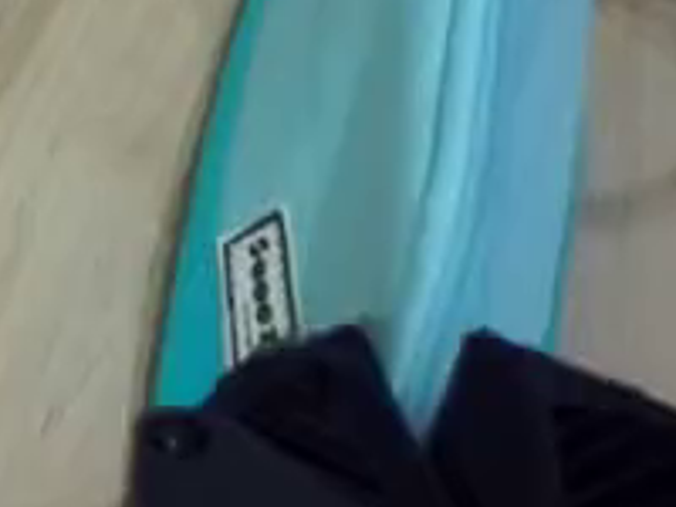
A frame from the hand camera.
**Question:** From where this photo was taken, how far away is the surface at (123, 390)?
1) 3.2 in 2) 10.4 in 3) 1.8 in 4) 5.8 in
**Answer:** 2) 10.4 in

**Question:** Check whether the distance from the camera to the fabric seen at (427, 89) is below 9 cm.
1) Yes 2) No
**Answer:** 2) No

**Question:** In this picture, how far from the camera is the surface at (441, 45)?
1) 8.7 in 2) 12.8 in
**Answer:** 1) 8.7 in

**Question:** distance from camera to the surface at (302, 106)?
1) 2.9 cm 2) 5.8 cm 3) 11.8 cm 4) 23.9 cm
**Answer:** 4) 23.9 cm

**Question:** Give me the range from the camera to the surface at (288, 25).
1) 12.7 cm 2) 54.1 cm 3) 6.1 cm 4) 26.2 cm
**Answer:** 4) 26.2 cm

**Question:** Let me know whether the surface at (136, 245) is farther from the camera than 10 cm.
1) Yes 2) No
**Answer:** 1) Yes

